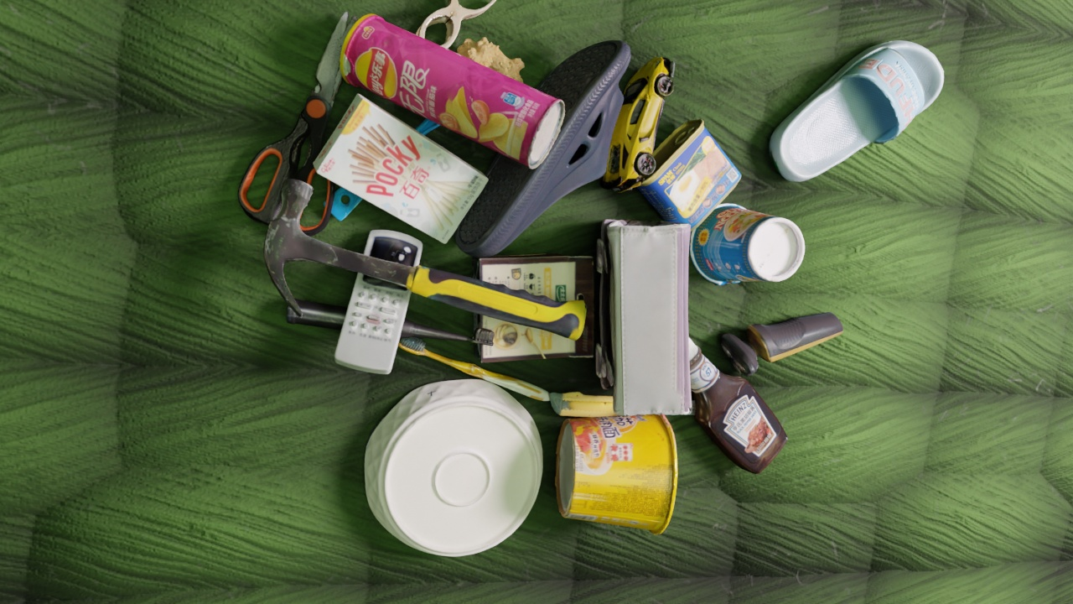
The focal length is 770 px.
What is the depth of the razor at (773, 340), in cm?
94.9
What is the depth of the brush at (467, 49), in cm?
79.7
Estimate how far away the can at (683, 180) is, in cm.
87.4
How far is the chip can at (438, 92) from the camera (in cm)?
73.3
